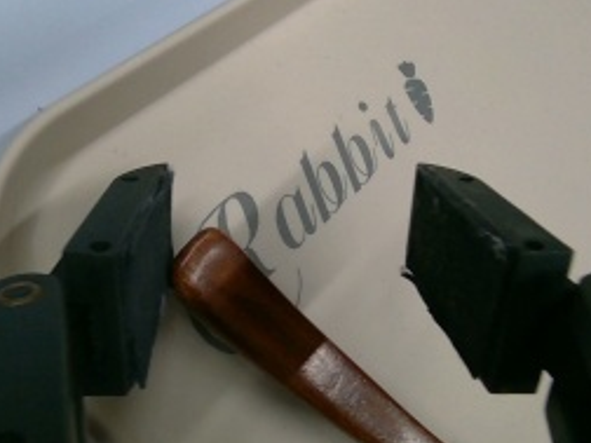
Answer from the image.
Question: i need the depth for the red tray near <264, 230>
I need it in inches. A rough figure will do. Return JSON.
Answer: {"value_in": null}

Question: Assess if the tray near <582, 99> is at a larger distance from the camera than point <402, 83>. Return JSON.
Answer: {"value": true}

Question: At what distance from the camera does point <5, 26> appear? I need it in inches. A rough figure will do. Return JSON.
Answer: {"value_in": 4}

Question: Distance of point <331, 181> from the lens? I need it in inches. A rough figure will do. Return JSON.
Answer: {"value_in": 5}

